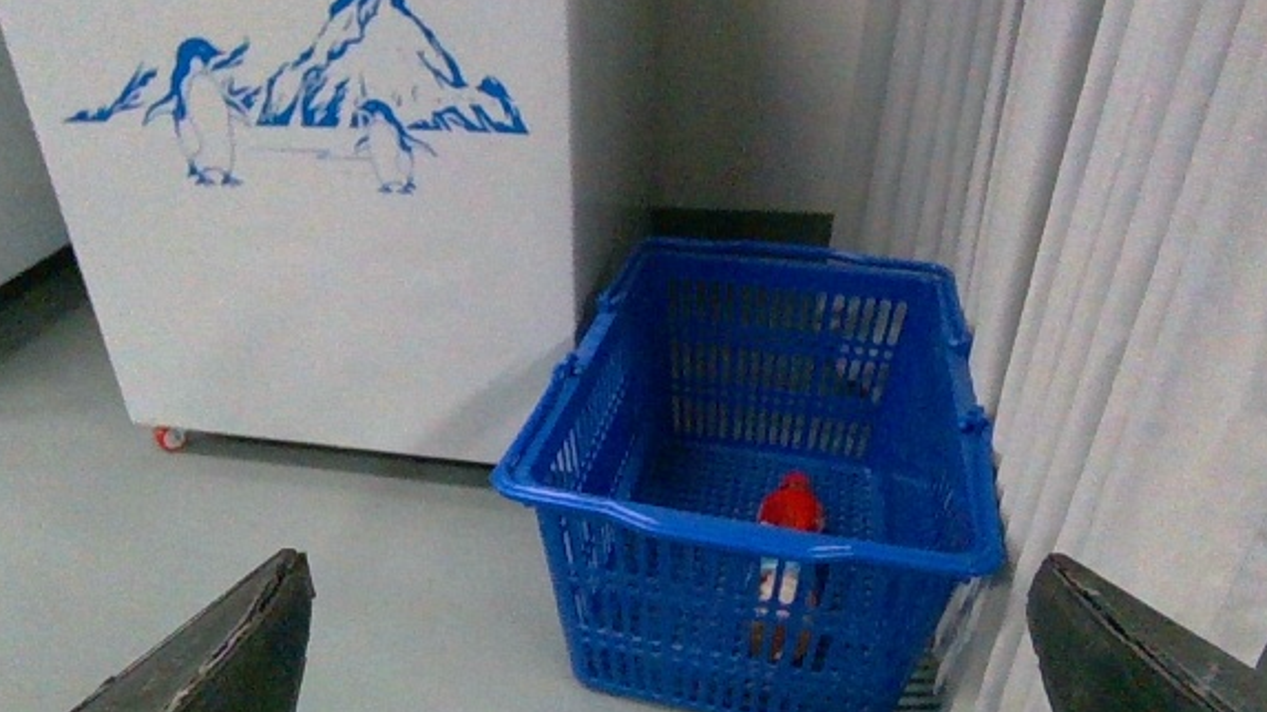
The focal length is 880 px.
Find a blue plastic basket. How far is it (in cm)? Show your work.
Position in the image: (547, 485)
Endpoints: (524, 422), (1002, 531)
Span in pixels = sqrt((1002 - 524)**2 + (531 - 422)**2) = 490 px
Real span ~ 34.5 cm
Depth = focal length * real span / span in pixels = 880 * 34.5 / 490 = 62.0 cm
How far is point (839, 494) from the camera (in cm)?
95.5
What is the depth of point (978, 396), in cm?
68.3
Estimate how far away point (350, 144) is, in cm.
76.4
